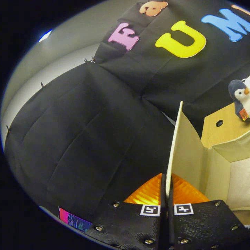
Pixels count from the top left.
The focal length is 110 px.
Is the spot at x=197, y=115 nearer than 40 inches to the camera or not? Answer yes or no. yes
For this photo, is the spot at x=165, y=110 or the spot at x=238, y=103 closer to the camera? the spot at x=238, y=103
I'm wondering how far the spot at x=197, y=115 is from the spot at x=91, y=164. around 35.6 inches
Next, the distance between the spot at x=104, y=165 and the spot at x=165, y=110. around 28.3 inches
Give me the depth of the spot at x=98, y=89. around 35.5 inches
